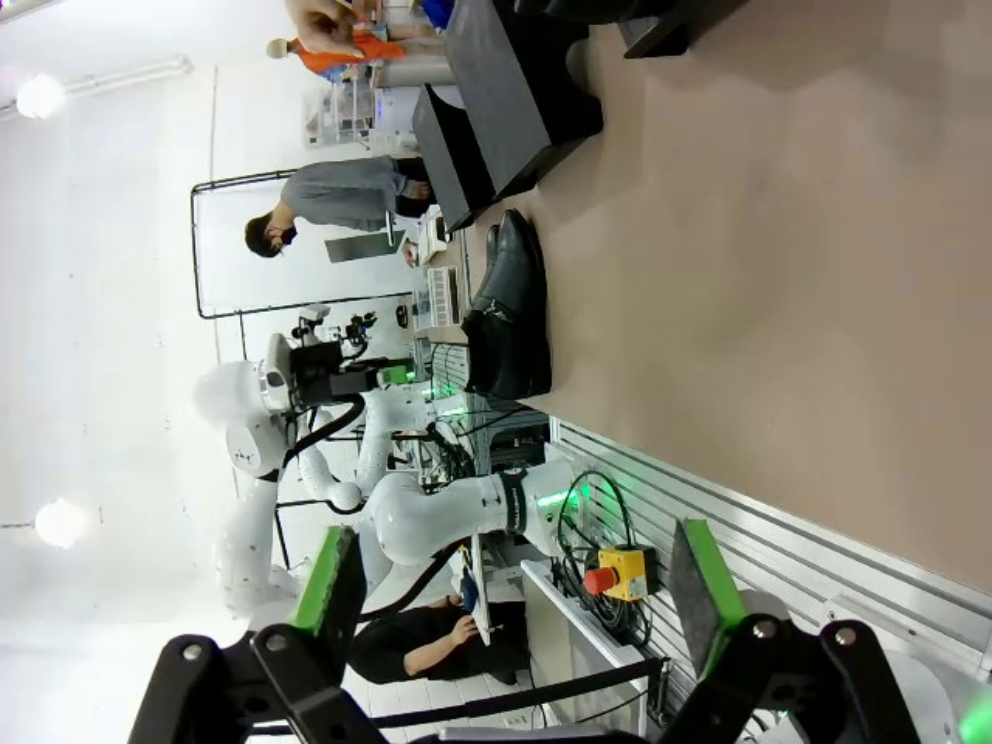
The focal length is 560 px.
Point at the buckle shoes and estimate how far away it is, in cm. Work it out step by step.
Location: (502, 310)
Opposite edges: (500, 221), (509, 399)
Apparent span = sqrt((509 - 500)**2 + (399 - 221)**2) = 178 px
True span ~ 26.2 cm
Distance = focal length * true span / apparent span = 560 * 26.2 / 178 = 82.4 cm
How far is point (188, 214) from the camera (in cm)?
465.5
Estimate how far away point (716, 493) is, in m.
0.65
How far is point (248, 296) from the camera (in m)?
4.71
